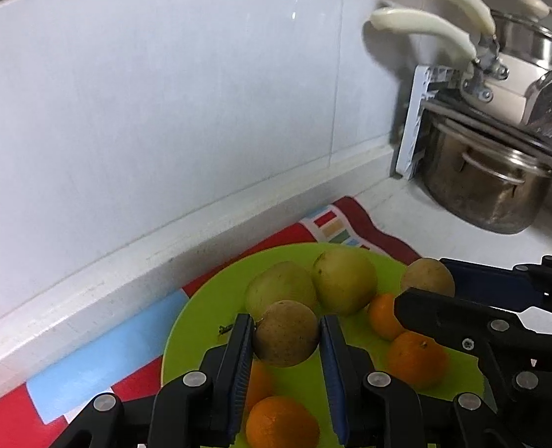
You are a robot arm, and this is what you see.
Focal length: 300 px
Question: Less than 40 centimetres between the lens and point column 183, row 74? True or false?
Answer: true

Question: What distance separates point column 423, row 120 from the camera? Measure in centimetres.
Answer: around 35.0 centimetres

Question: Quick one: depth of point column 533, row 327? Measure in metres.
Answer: around 0.201 metres

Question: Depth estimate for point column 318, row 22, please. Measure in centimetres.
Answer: around 22.1 centimetres

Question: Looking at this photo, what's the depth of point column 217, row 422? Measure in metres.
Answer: around 0.062 metres

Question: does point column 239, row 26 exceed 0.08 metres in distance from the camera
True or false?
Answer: true

